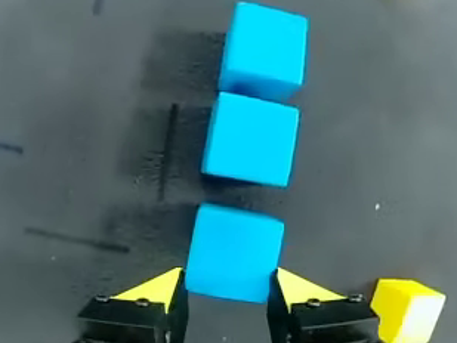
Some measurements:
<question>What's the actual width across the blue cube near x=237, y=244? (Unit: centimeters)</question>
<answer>That'd be about 3.1 centimeters.</answer>
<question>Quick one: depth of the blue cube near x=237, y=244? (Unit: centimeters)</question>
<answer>The camera is 10.5 centimeters from the blue cube near x=237, y=244.</answer>
